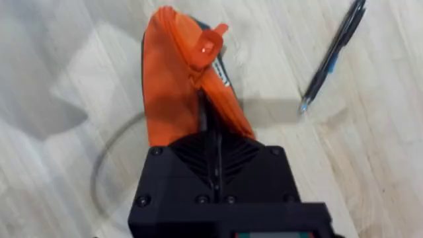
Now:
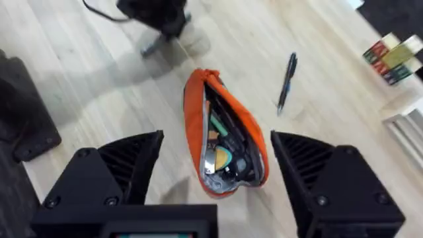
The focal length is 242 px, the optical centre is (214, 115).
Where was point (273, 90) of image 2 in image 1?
[304, 67]
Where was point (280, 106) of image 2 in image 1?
[308, 97]
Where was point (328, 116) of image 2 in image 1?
[381, 125]
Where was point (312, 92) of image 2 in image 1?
[371, 79]
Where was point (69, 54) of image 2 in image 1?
out of view
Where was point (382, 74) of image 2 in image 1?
out of view
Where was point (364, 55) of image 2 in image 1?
out of view
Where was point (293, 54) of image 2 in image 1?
[361, 0]
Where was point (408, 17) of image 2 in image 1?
out of view
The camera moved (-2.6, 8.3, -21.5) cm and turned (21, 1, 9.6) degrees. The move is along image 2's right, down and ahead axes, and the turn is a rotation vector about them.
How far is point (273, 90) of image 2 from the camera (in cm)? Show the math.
Match in image 1: (304, 67)
Lens distortion: small
Corrected for the turn = (304, 67) rotated by (-21, -1, -9.6) degrees = (296, 143)
Disparity in y = 143 - 90 = 53 px
Pixels from centre = 143 - 115 = 28 px
Depth = (focal length · move down - pixels from centre · move ahead) / disparity = (242 · 8.3 - 28 · (-21.5)) / 53 = (2008.6 - (-602)) / 53 = 2610.6 / 53 = 49.3 cm
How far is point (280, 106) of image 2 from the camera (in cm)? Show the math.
Match in image 1: (308, 97)
Lens distortion: small
Corrected for the turn = (308, 97) rotated by (-21, -1, -9.6) degrees = (309, 171)
Disparity in y = 171 - 106 = 65 px
Pixels from centre = 171 - 115 = 56 px
Depth = (focal length · move down - pixels from centre · move ahead) / disparity = (242 · 8.3 - 56 · (-21.5)) / 65 = (2008.6 - (-1204)) / 65 = 3212.6 / 65 = 49.4 cm
